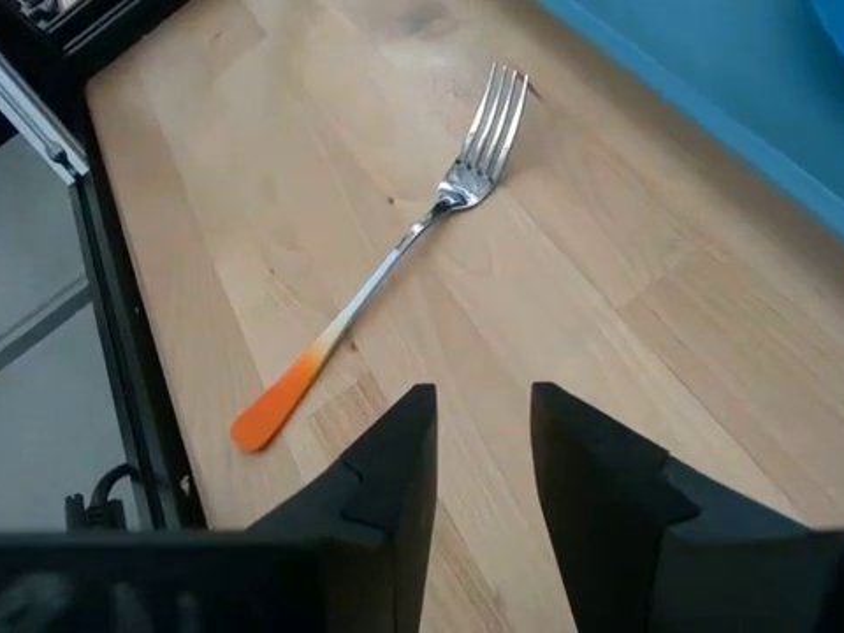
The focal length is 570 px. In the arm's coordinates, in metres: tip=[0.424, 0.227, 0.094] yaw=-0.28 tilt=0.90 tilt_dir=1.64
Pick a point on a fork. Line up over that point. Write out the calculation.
Fork: pixel (389, 262)
Where the gripper would land: (595, 496)
Gap right in the image: about -0.078 m
Gap up in the image: about 0.105 m
Image right, in the arm's axes = (cos(yaw), sin(yaw)) = (cos(-0.28), sin(-0.28)) = (0.961, -0.276)
Image up, in the arm's axes = (-sin(yaw), cos(yaw)) = (0.276, 0.961)
Move = gap right * image right + gap up * image up = -0.078 * (0.961, -0.276) + 0.105 * (0.276, 0.961) = (-0.046, 0.122) m
Target = tip + move = (0.424, 0.227) + (-0.046, 0.122) = (0.378, 0.349) m
Length of the move = sqrt((-0.046)^2 + 0.122^2) = 0.130 m
Lined up before the move (within 0.02 m)? 0.130 >= 0.02, so no
